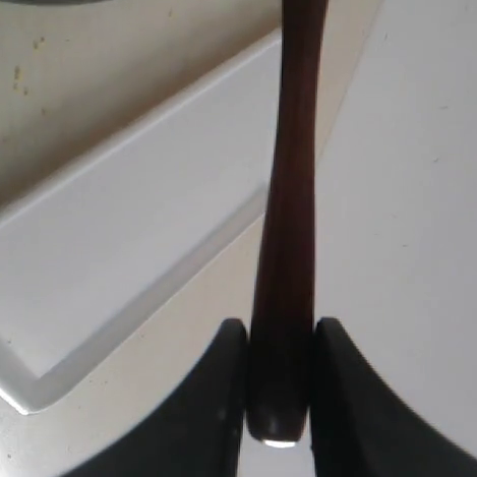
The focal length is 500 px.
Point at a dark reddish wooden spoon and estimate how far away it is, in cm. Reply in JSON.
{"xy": [283, 304], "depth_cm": 10.5}
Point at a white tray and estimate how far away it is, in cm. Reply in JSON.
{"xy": [82, 258], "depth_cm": 28.2}
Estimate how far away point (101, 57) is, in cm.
20.9
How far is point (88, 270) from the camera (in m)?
0.29
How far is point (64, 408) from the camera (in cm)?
37.7
